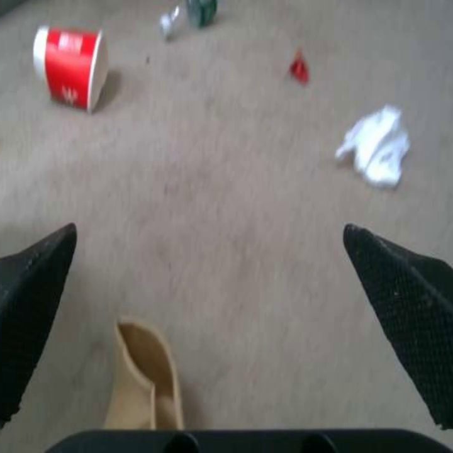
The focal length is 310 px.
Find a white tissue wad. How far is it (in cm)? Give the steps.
Location: (379, 142)
Edges: (361, 173), (400, 118)
Apparent span = sqrt((400 - 361)^2 + (173 - 118)^2) = 67 px
Physical span: about 9.4 cm
Depth = focal length * physical span / apparent span = 310 * 9.4 / 67 = 43.5 cm
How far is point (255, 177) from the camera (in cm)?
44.1
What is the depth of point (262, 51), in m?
0.670
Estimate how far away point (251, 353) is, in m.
0.298
